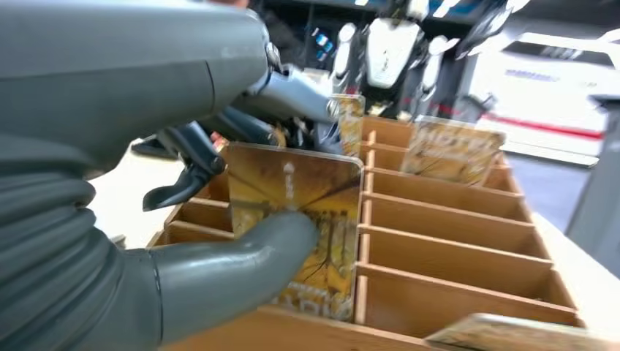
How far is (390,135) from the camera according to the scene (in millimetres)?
238

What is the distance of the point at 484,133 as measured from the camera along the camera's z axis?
7.06 inches

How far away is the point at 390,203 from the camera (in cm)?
18.0

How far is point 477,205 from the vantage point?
0.640 feet
